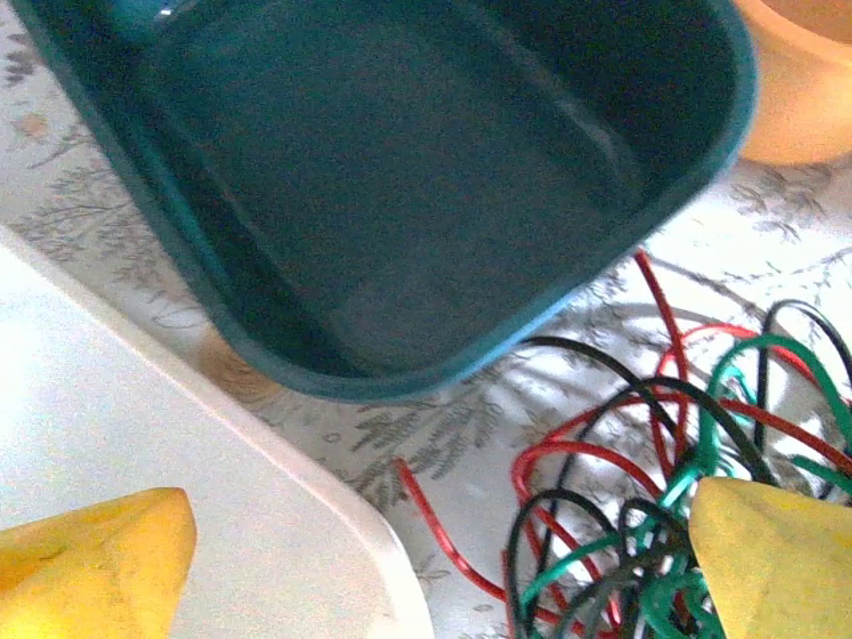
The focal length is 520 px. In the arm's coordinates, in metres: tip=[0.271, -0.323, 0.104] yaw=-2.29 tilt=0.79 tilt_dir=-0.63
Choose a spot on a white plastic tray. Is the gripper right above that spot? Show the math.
White plastic tray: pixel (108, 418)
Going straight down, the gripper lands at: (462, 506)
Gap right in the image: about -0.133 m
Gap up in the image: about 0.031 m
Image right, in the arm's axes = (cos(yaw), sin(yaw)) = (cos(-2.29), sin(-2.29)) = (-0.659, -0.752)
Image up, in the arm's axes = (-sin(yaw), cos(yaw)) = (0.752, -0.659)
Move = gap right * image right + gap up * image up = -0.133 * (-0.659, -0.752) + 0.031 * (0.752, -0.659) = (0.111, 0.080) m
Target = tip + move = (0.271, -0.323) + (0.111, 0.080) = (0.382, -0.243) m
Length of the move = sqrt(0.111^2 + 0.080^2) = 0.137 m
Lined up (within 0.02 m)? 0.137 >= 0.02, so no
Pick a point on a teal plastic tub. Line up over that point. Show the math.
Teal plastic tub: pixel (380, 185)
Going straight down, the gripper lands at: (462, 506)
Gap right in the image: about -0.029 m
Gap up in the image: about 0.121 m
Image right, in the arm's axes = (cos(yaw), sin(yaw)) = (cos(-2.29), sin(-2.29)) = (-0.659, -0.752)
Image up, in the arm's axes = (-sin(yaw), cos(yaw)) = (0.752, -0.659)
Move = gap right * image right + gap up * image up = -0.029 * (-0.659, -0.752) + 0.121 * (0.752, -0.659) = (0.110, -0.058) m
Target = tip + move = (0.271, -0.323) + (0.110, -0.058) = (0.381, -0.381) m
Length of the move = sqrt(0.110^2 + (-0.058)^2) = 0.124 m
Lined up before moving (within 0.02 m)? 0.124 >= 0.02, so no
